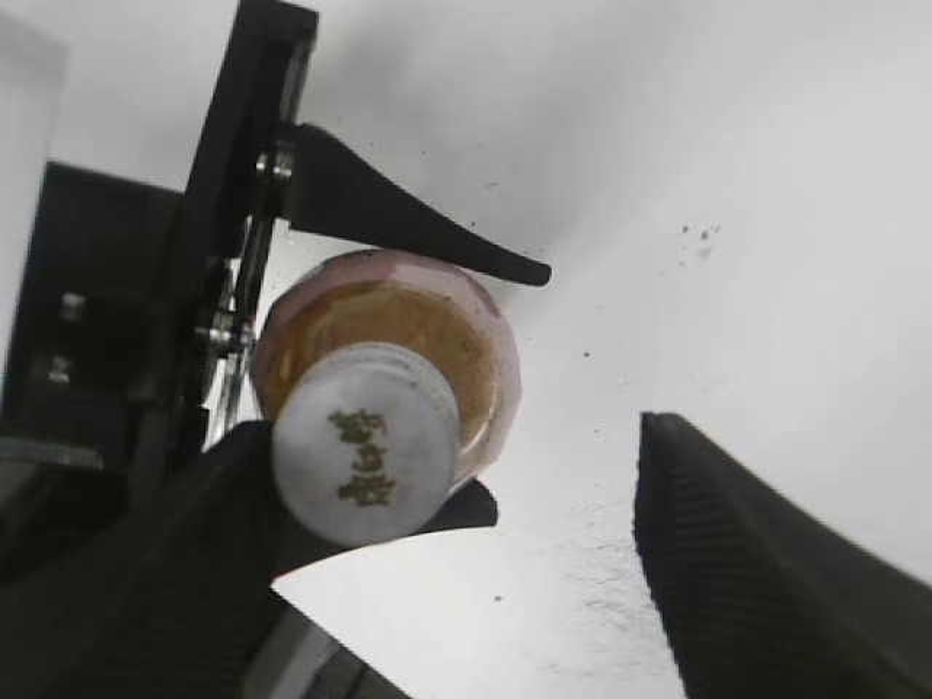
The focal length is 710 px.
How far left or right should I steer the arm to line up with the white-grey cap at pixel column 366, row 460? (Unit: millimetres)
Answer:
left 16
